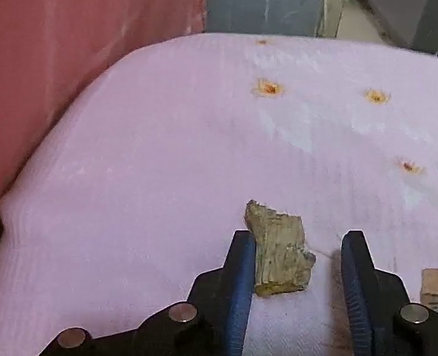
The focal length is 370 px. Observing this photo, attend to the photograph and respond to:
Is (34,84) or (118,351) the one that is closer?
(118,351)

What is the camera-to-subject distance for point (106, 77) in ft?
0.645

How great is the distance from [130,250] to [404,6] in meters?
1.206

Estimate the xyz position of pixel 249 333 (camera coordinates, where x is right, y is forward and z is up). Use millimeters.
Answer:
(8, 102, -46)

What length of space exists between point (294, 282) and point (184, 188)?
0.053m

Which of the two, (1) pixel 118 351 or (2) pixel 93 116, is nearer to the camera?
(1) pixel 118 351

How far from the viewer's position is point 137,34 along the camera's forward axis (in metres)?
0.279

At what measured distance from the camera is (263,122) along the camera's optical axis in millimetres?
158

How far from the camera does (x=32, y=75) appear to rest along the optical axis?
0.485 ft

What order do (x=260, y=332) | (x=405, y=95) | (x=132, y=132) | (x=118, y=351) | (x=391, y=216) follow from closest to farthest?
1. (x=118, y=351)
2. (x=260, y=332)
3. (x=391, y=216)
4. (x=132, y=132)
5. (x=405, y=95)

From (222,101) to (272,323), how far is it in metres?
0.101

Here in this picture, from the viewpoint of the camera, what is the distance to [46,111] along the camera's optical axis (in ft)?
0.558

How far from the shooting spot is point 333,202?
0.447 feet

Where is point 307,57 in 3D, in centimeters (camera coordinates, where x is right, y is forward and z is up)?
(5.0, 20.1, 6.9)

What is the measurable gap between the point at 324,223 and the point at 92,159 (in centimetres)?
9.6

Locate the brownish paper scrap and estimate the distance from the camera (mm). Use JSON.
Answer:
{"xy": [279, 254], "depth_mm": 116}

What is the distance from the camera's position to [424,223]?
0.425 feet

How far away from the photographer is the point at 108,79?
0.636 ft
